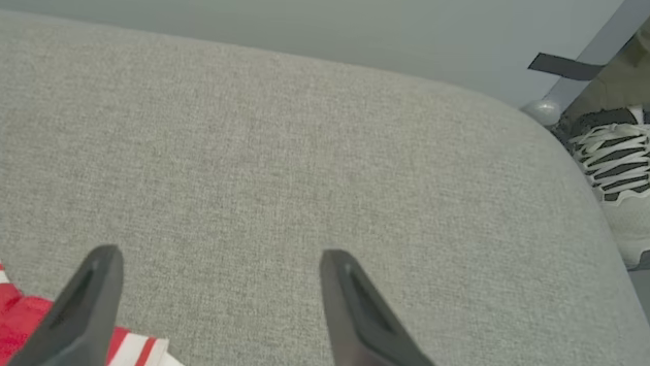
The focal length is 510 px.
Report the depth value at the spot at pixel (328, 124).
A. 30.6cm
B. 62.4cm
A.
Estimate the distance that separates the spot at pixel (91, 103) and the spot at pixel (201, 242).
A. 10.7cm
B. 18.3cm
A.
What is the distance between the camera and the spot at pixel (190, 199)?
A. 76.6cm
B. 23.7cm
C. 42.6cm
B.
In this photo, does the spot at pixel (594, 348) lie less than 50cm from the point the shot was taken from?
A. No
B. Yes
B.
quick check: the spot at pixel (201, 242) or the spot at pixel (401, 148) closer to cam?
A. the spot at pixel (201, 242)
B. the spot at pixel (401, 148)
A.
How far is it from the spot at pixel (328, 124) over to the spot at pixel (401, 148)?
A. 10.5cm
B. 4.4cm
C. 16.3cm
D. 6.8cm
B.
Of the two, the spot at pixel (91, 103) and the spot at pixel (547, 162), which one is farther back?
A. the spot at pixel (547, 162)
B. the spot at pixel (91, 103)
A.
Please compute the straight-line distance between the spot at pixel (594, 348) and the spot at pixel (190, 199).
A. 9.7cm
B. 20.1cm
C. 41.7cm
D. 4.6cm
B.
